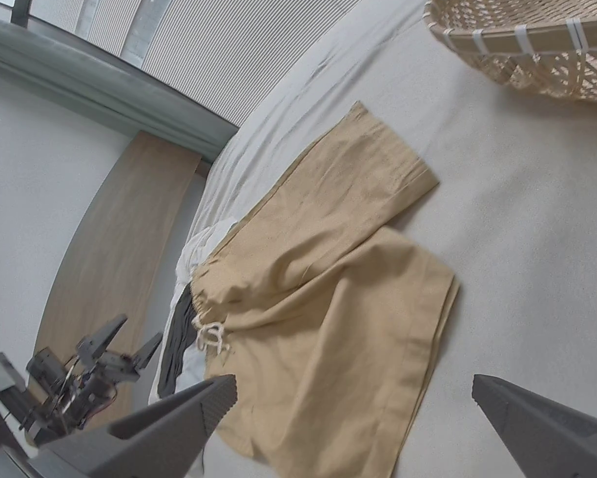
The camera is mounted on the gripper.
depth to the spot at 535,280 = 0.10m
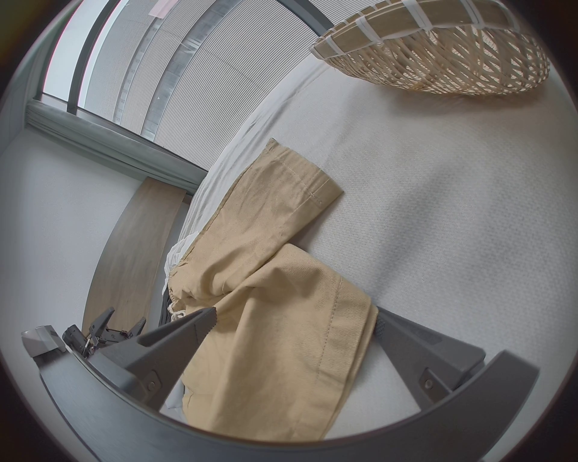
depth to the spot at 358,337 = 0.07m
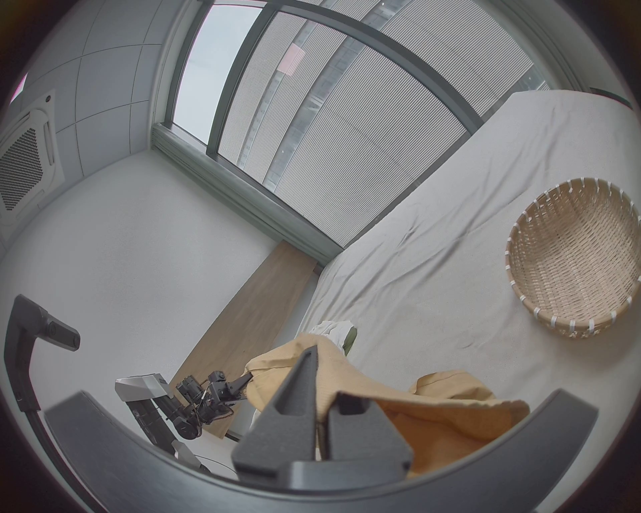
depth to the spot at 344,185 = 1.26m
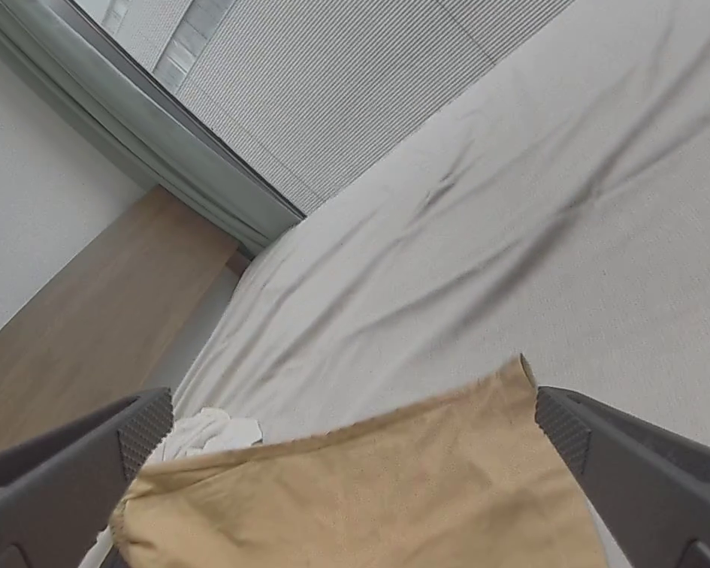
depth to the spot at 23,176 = 1.03m
